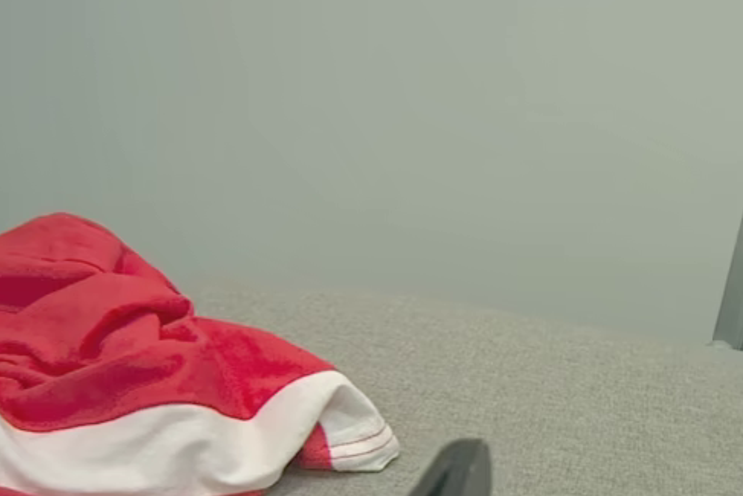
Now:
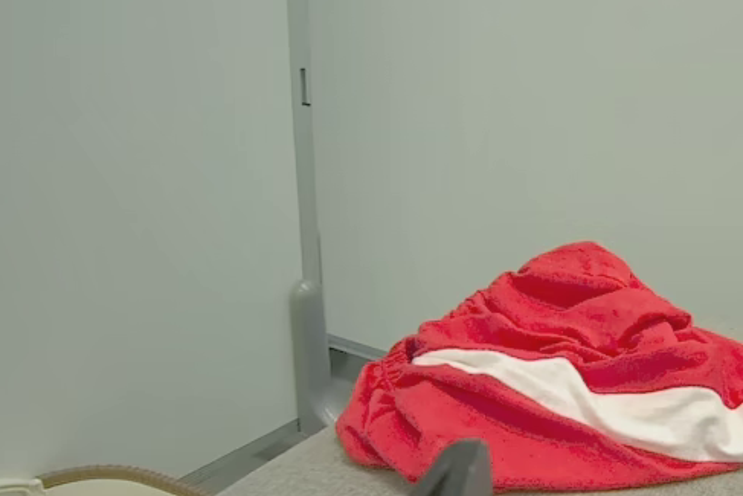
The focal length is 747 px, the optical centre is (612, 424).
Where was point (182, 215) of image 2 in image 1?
out of view
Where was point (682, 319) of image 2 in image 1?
[176, 307]
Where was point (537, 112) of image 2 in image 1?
[89, 43]
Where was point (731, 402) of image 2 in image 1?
[244, 410]
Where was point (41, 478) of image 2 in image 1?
out of view
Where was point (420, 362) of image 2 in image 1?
out of view
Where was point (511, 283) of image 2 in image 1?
out of view
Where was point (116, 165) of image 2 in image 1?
out of view
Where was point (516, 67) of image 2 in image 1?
out of view
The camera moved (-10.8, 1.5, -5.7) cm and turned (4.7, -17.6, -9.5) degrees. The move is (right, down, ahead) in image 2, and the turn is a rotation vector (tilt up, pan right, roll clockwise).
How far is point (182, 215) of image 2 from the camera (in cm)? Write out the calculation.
Same point in image 1: out of view, so can't triangulate
Estimated depth ~ 63.8 cm
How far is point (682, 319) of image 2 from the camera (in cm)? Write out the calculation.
Same point in image 1: (176, 307)
Lens distortion: small
Without the rotation = (176, 307) rotated by (-4.7, 17.6, 9.5) degrees = (463, 335)
Shift in x = 463 - 682 = -219 px
Pixels from centre = 463 - 612 = -149 px
Depth = (focal length * move right - pixels from centre * move ahead) / shift = (747 * (-10.8) - (-149) * (-5.7)) / (-219) = (-8067.6 - 849.3) / (-219) = -8916.9 / (-219) = 40.7 cm
